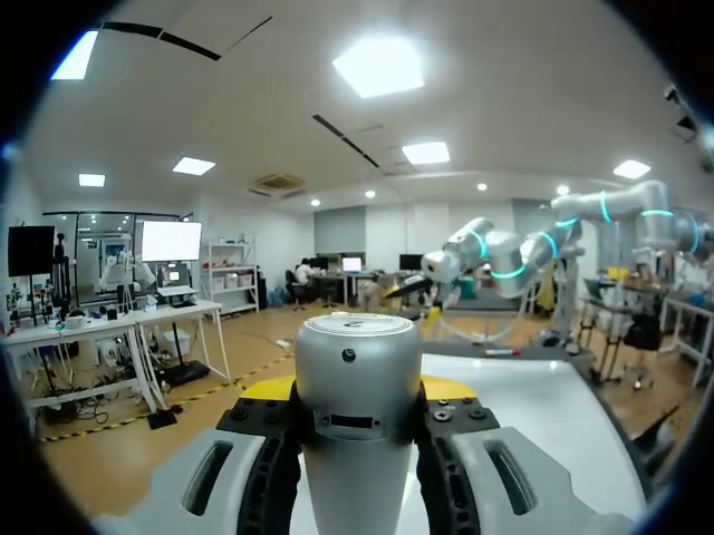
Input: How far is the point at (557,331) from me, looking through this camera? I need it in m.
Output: Roughly 1.676 metres.
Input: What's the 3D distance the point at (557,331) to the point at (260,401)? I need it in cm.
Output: That's roughly 255.7 centimetres.
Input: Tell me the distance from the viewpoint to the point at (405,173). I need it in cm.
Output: Its depth is about 382.3 centimetres.
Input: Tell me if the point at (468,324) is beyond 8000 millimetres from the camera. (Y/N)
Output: N
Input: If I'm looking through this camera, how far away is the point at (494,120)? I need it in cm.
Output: Roughly 192.4 centimetres.
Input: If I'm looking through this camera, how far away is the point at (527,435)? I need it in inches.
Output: Somewhere near 11.1 inches.
